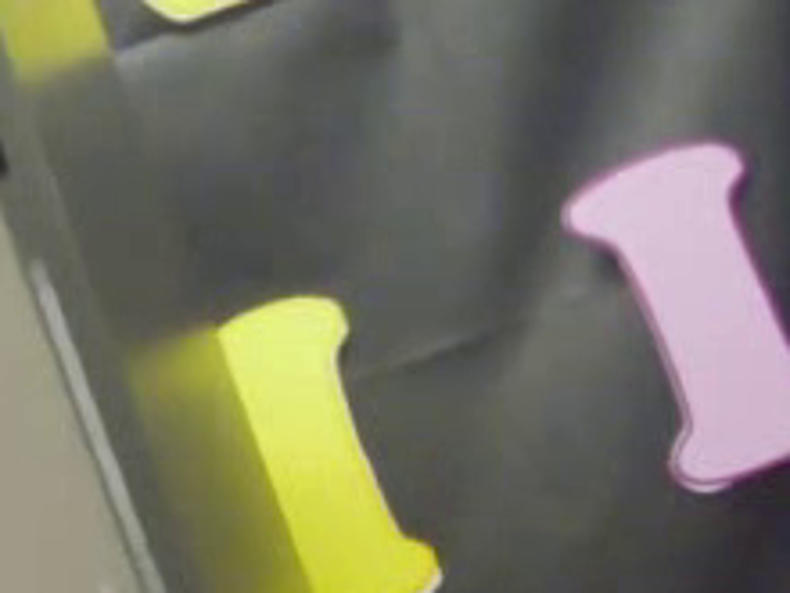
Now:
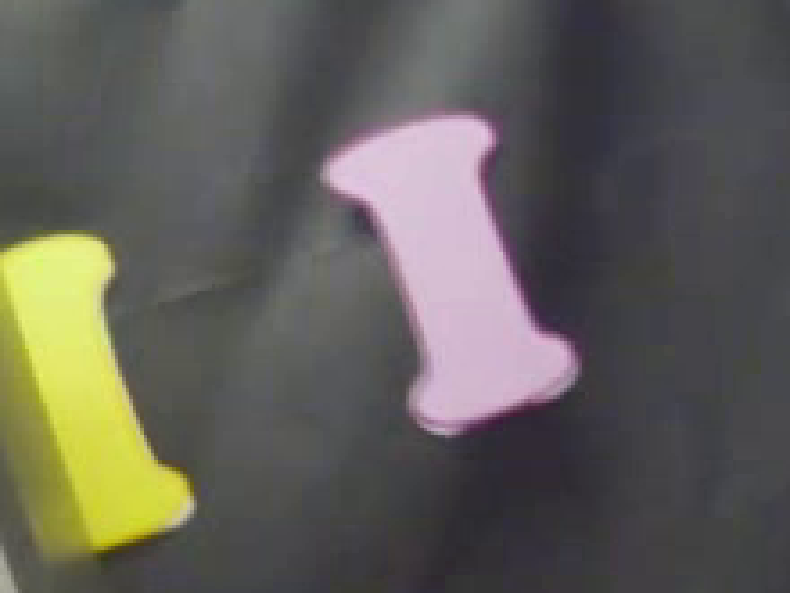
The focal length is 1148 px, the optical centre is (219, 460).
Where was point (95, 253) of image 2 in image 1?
[328, 315]
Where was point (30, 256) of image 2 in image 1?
[254, 324]
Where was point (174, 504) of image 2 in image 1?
[419, 578]
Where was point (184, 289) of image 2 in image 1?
[425, 348]
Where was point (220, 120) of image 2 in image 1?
[449, 166]
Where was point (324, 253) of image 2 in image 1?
[572, 301]
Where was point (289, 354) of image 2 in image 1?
[540, 412]
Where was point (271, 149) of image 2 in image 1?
[506, 193]
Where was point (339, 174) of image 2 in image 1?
[581, 215]
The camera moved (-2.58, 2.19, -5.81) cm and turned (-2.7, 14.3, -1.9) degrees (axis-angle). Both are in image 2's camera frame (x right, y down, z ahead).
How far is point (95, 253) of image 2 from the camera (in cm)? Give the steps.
In image 1: (328, 315)
Lens distortion: too large to triangulate
Depth by eye ~ 96.2 cm
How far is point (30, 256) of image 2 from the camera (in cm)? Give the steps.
In image 1: (254, 324)
Lens distortion: too large to triangulate
Depth by eye ~ 96.1 cm
